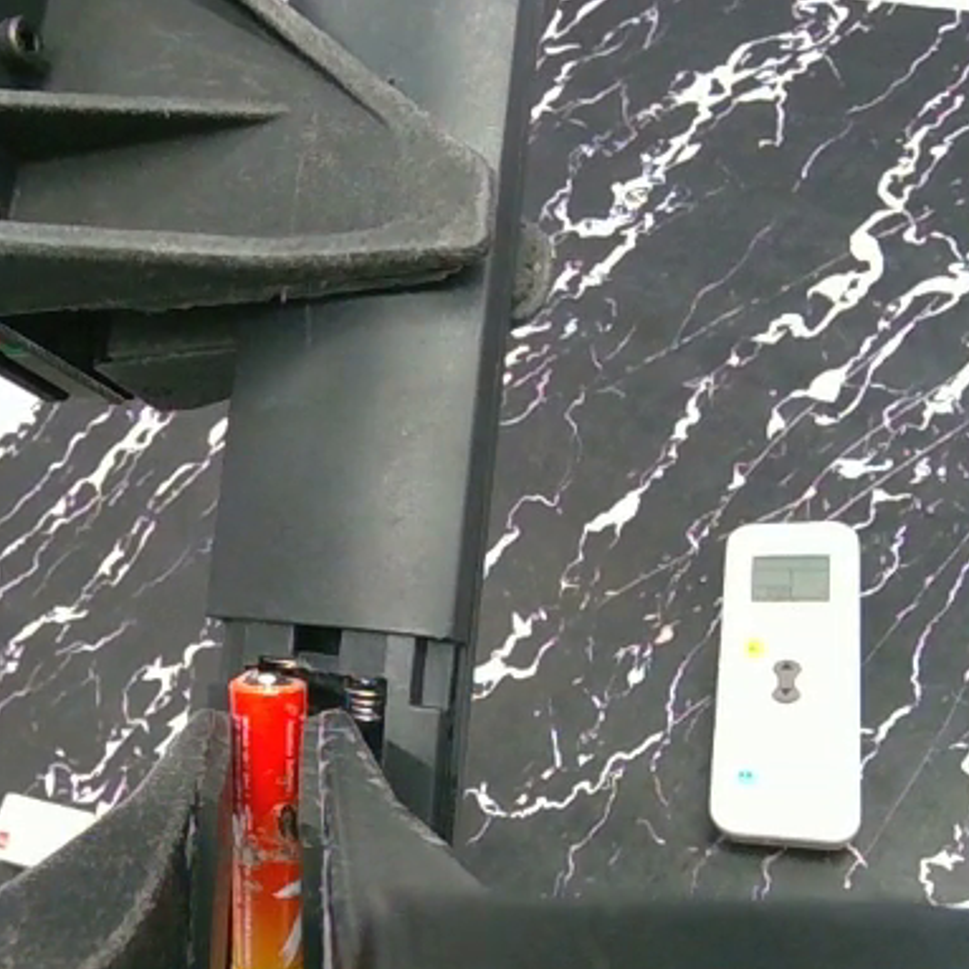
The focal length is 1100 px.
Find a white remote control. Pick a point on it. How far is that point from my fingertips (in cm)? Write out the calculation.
Where the fingertips would meet: at (267, 738), depth ≈ 14.9 cm
White remote control: at (790, 636), depth ≈ 41.2 cm
Ahead = object depth - fingertip depth = 41.2 - 14.9 = 26.3 cm
Right of the fingertips ≈ 18.3 cm
Down from the fingertips ≈ -0.7 cm
Total distance = √(ahead² + right² + down²) = √(26.3² + 18.3² + (-0.7)²) = 32.0 cm
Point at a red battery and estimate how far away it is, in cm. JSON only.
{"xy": [266, 697], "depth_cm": 13.7}
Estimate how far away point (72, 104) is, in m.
0.149
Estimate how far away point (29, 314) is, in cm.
17.1
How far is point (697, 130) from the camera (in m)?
0.612
